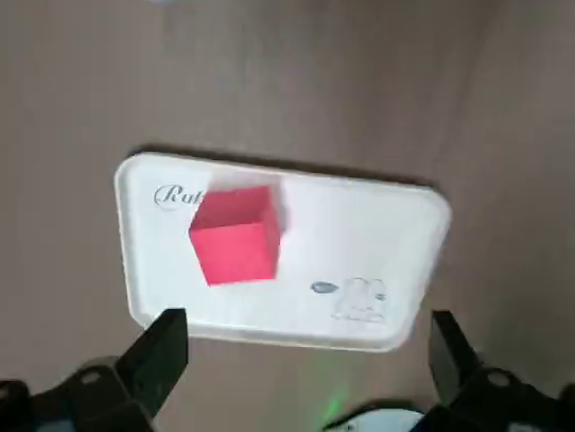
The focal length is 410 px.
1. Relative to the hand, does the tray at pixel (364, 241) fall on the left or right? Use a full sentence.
With respect to the fingers, the tray at pixel (364, 241) is located on the right.
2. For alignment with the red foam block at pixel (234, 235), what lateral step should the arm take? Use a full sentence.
Lining my fingers up with the red foam block at pixel (234, 235) takes a sideways move of 7.7cm left.
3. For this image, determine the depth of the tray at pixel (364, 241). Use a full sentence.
Seen from the camera, the tray at pixel (364, 241) lies at a depth of 42.5cm.
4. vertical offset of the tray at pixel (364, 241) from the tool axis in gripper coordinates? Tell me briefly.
Move 4.3cm down.
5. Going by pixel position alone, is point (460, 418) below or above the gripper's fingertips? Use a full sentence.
Point (460, 418) appears below the gripper's fingertips in the image.
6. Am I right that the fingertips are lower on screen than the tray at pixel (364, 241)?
Yes.
